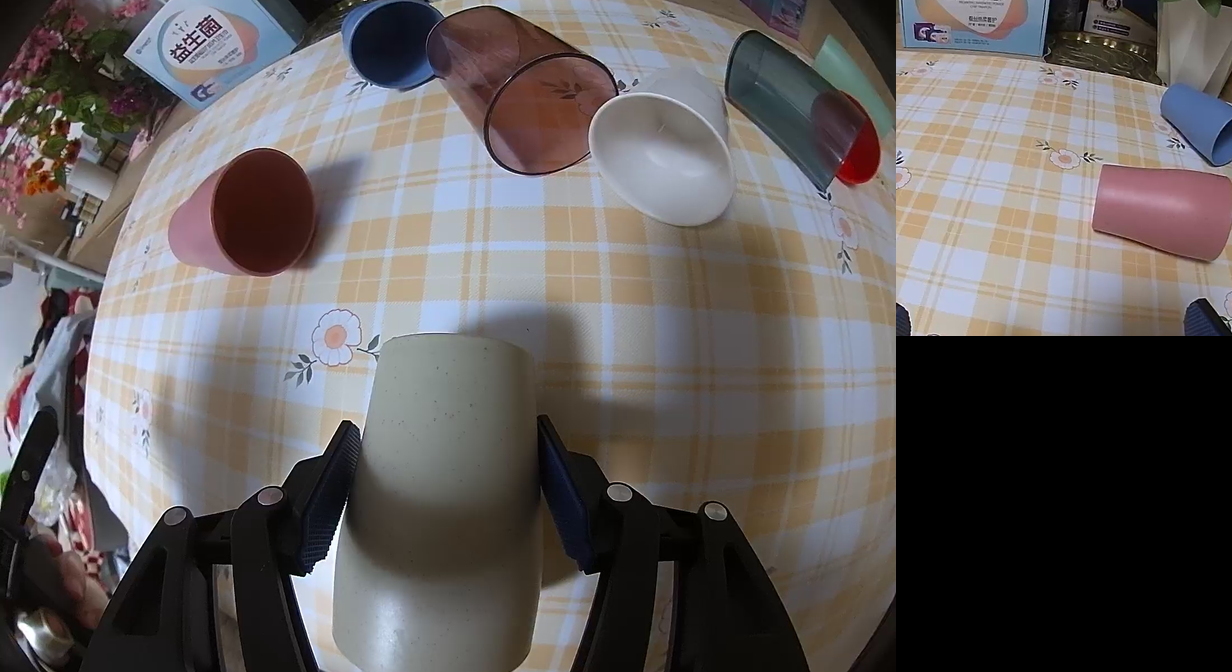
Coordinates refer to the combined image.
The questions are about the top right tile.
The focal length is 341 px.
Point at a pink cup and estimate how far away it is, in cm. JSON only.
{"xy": [1164, 212], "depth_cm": 23.9}
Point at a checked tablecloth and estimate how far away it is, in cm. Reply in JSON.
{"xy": [965, 225], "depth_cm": 27.5}
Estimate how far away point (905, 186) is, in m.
0.29
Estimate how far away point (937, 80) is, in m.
0.43
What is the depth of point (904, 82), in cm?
42.1
